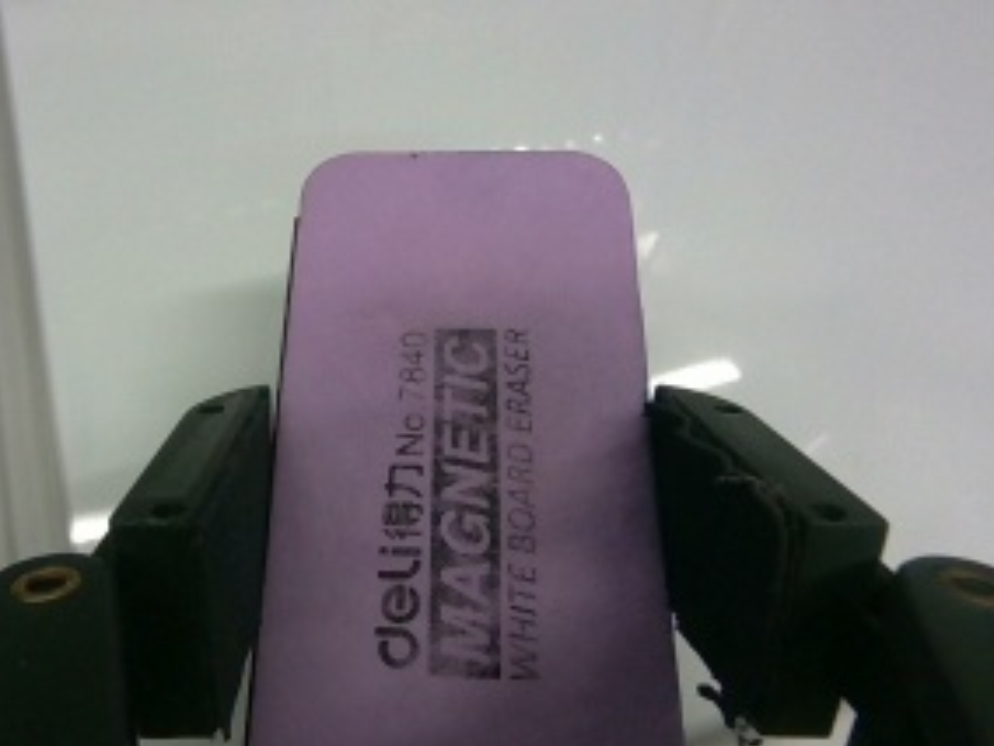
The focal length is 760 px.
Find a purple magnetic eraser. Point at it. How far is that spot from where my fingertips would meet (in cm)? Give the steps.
Where the fingertips would meet: at (453, 471), depth ≈ 11.4 cm
Purple magnetic eraser: at (467, 716), depth ≈ 7.9 cm
Ahead = object depth - fingertip depth = 7.9 - 11.4 = -3.5 cm
Right of the fingertips ≈ -0.1 cm
Down from the fingertips ≈ 2.3 cm
Total distance = √(ahead² + right² + down²) = √((-3.5)² + (-0.1)² + 2.3²) = 4.2 cm
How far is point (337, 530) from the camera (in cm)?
8.7
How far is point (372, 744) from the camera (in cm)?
7.8
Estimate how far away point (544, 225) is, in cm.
10.1
